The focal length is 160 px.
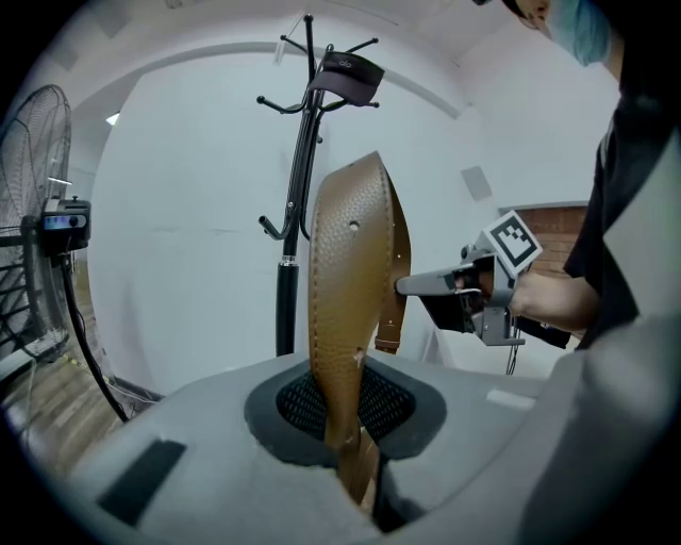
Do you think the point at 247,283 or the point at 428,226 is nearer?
the point at 247,283

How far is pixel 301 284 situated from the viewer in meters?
0.65

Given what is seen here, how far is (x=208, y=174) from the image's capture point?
1.583ft

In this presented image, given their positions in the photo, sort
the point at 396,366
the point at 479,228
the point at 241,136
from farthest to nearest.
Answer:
the point at 479,228, the point at 241,136, the point at 396,366

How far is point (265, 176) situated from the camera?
55.1cm

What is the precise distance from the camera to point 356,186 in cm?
8.3

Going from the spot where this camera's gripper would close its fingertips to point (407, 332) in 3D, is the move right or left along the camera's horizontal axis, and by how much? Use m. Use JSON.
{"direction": "right", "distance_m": 0.353}

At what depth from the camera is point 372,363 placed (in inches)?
3.28

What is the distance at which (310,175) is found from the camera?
0.34m

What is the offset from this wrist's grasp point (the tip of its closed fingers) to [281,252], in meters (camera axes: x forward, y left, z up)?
(0.501, 0.241, 0.124)

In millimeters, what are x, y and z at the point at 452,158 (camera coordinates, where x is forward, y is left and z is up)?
(784, -722, 726)

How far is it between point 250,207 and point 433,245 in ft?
2.94

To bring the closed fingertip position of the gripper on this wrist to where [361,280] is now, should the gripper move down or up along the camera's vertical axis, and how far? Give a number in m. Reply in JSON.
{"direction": "up", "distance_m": 0.048}

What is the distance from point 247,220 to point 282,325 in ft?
1.44

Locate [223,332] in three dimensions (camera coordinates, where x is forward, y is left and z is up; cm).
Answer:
(58.3, 50.5, -27.0)

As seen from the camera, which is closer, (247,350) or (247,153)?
(247,153)

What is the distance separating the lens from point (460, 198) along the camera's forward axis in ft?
2.71

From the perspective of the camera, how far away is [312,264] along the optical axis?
0.08 m

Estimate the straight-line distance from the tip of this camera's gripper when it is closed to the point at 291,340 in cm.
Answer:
32.6

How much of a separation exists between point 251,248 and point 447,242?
1.00m

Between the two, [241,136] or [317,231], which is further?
[241,136]

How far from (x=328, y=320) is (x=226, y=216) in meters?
0.68

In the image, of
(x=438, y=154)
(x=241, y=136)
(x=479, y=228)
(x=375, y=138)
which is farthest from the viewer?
(x=479, y=228)

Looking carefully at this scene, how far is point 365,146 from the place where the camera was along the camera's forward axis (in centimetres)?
64.2

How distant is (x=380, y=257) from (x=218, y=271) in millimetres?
692

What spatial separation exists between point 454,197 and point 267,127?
106.4 cm

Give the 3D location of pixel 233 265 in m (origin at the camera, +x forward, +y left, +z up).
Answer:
(0.566, 0.422, 0.020)
